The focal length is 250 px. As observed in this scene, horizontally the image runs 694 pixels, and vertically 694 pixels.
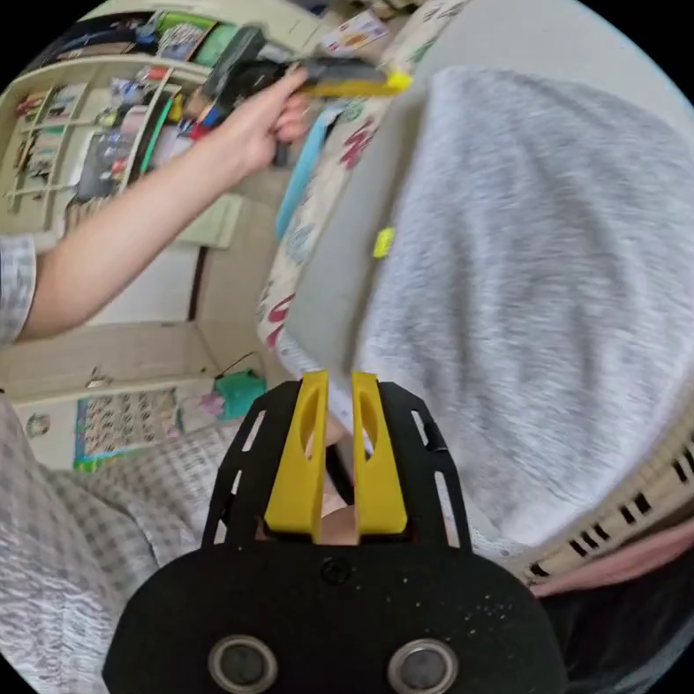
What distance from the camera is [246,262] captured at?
1.47 metres

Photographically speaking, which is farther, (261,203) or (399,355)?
(261,203)

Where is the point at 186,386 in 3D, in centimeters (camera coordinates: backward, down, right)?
(-144.7, 23.6, -107.7)

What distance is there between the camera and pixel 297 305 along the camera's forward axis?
34.2cm

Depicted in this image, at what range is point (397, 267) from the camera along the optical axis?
0.691 ft

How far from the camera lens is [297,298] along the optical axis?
341 mm

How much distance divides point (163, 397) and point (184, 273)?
1215 millimetres

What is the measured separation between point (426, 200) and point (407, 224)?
2.6 cm

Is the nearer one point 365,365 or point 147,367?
point 365,365

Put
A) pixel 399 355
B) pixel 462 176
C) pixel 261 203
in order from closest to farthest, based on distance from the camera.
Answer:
pixel 462 176 < pixel 399 355 < pixel 261 203

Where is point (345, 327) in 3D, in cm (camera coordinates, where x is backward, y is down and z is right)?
(-28.8, -2.3, -0.2)

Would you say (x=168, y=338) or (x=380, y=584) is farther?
(x=168, y=338)

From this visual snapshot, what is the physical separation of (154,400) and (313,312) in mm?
1522

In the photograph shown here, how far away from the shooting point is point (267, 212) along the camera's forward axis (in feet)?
4.35

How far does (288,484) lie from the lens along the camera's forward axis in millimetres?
64

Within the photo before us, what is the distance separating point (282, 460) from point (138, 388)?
1775 mm

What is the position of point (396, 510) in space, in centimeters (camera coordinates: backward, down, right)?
(-5.7, 4.4, 1.4)

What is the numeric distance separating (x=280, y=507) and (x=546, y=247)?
7.92 inches

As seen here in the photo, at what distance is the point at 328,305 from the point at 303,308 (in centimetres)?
4.9

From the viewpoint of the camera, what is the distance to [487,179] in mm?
153

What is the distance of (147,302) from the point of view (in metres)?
1.77

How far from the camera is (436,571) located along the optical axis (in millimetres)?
37

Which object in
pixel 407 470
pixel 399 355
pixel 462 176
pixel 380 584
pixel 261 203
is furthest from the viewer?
pixel 261 203
